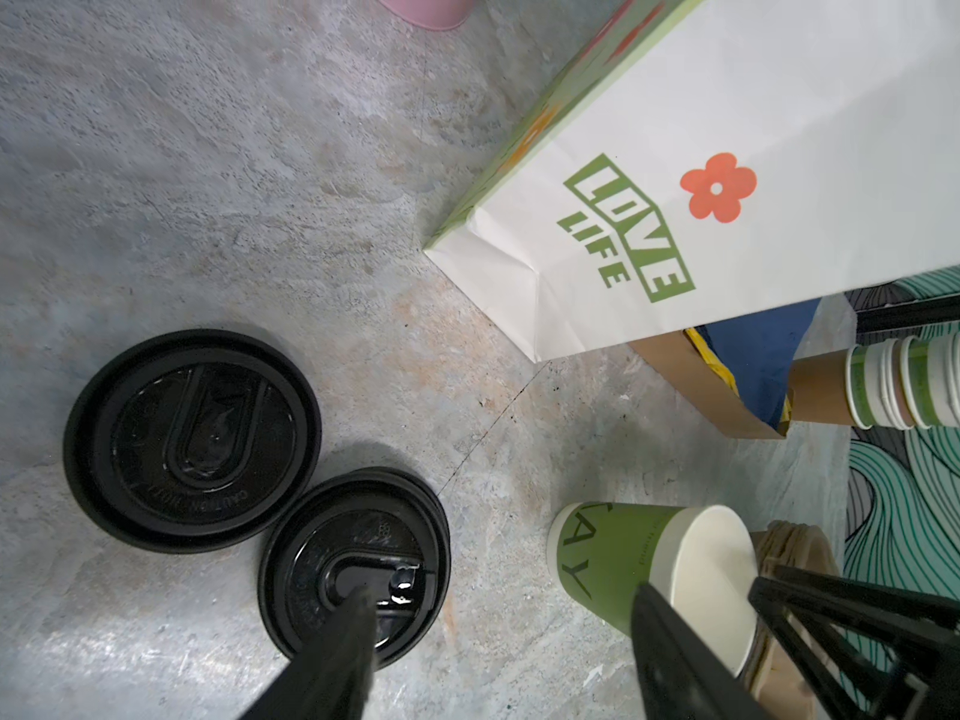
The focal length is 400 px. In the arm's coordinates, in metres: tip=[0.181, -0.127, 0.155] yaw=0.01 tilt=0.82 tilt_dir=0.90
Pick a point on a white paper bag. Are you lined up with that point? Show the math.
White paper bag: pixel (748, 157)
Spot straight below the gripper: (360, 516)
Gap right in the image ≈ 0.088 m
Gap up in the image ≈ 0.125 m
Image right, in the arm's axes = (cos(yaw), sin(yaw)) = (cos(0.01), sin(0.01)) = (1.000, 0.010)
Image up, in the arm's axes = (-sin(yaw), cos(yaw)) = (-0.010, 1.000)
Move = gap right × image right + gap up × image up = 0.088 × (1.000, 0.010) + 0.125 × (-0.010, 1.000) = (0.087, 0.126) m
New position = tip + move = (0.181, -0.127) + (0.087, 0.126) = (0.268, -0.001) m
Distance to move = √(0.087² + 0.126²) = 0.153 m
Lined up (within 0.02 m)? 0.153 ≥ 0.02, so no
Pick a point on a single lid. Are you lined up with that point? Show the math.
Single lid: pixel (193, 439)
Spot straight below the gripper: (360, 516)
Gap right in the image ≈ -0.066 m
Gap up in the image ≈ 0.035 m
Image right, in the arm's axes = (cos(yaw), sin(yaw)) = (cos(0.01), sin(0.01)) = (1.000, 0.010)
Image up, in the arm's axes = (-sin(yaw), cos(yaw)) = (-0.010, 1.000)
Move = gap right × image right + gap up × image up = -0.066 × (1.000, 0.010) + 0.035 × (-0.010, 1.000) = (-0.066, 0.034) m
New position = tip + move = (0.181, -0.127) + (-0.066, 0.034) = (0.115, -0.093) m
Distance to move = √((-0.066)² + 0.034²) = 0.074 m
Lined up (within 0.02 m)? 0.074 ≥ 0.02, so no
